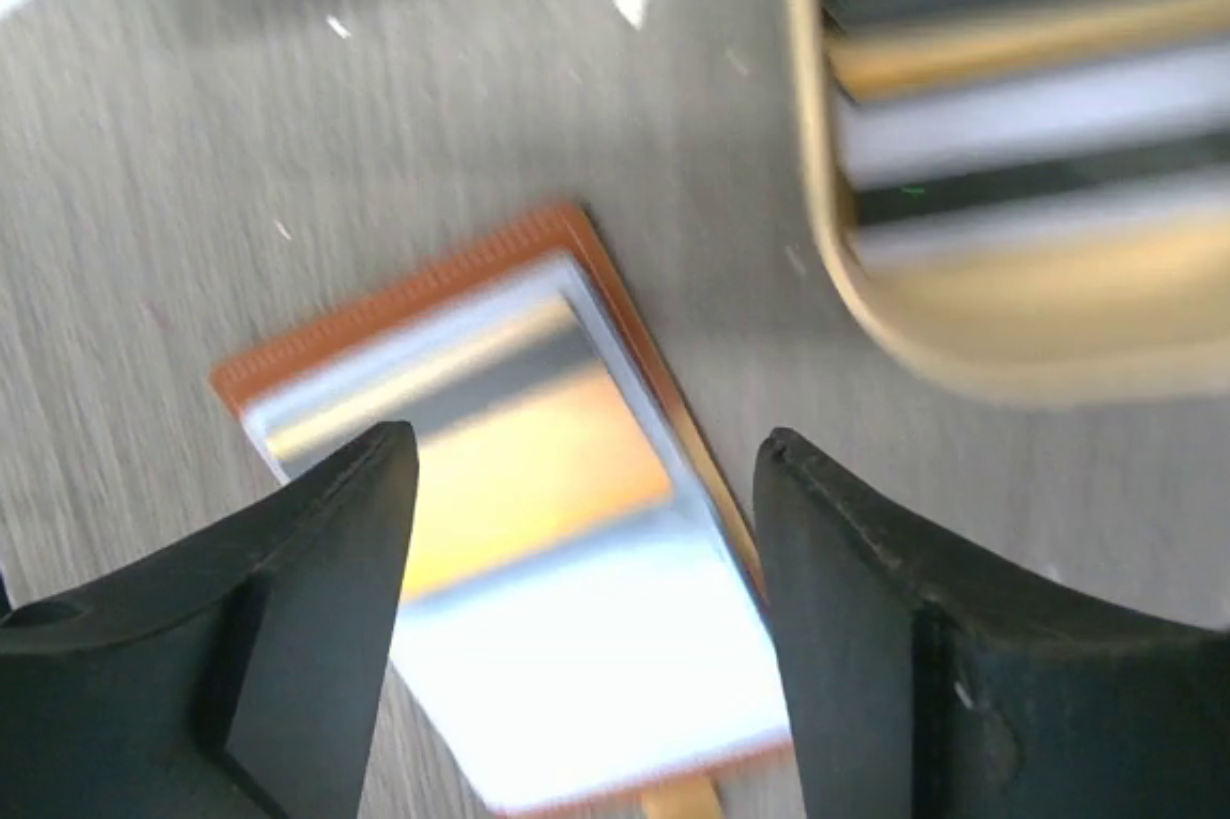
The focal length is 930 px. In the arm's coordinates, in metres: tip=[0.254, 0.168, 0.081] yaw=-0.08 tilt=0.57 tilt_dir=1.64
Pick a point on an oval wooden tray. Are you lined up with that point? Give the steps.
Oval wooden tray: at (1216, 306)
Spot straight below the gripper: (606, 335)
Error right in the picture ≈ 0.116 m
Error up in the picture ≈ 0.015 m
Picture right, in the arm's axes = (cos(yaw), sin(yaw)) = (cos(-0.08), sin(-0.08)) = (0.997, -0.080)
Picture up, in the arm's axes = (-sin(yaw), cos(yaw)) = (0.080, 0.997)
Move = error right * picture right + error up * picture up = 0.116 * (0.997, -0.080) + 0.015 * (0.080, 0.997) = (0.117, 0.006) m
Goal = tip + move = (0.254, 0.168) + (0.117, 0.006) = (0.371, 0.174) m
Distance to move = sqrt(0.117^2 + 0.006^2) = 0.117 m
Lined up (within 0.02 m)? 0.117 >= 0.02, so no
